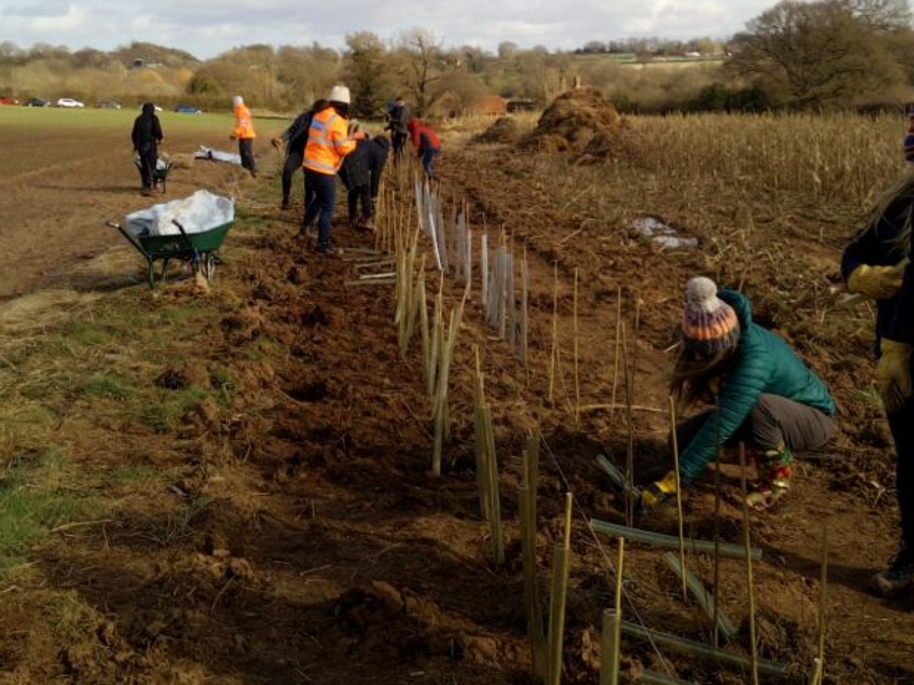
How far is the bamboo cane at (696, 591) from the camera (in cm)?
281.4
